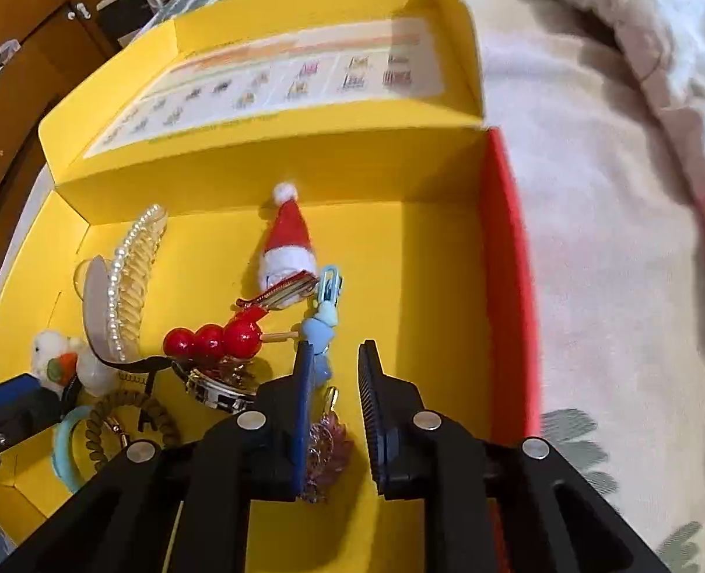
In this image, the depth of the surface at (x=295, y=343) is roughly 0.170 m.
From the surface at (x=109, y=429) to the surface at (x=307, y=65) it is 0.266 m.
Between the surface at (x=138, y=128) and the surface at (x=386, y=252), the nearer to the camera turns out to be the surface at (x=386, y=252).
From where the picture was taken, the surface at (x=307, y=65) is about 0.221 m away.
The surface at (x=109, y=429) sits 0.153 m from the camera.
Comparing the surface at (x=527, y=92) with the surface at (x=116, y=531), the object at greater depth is the surface at (x=527, y=92).
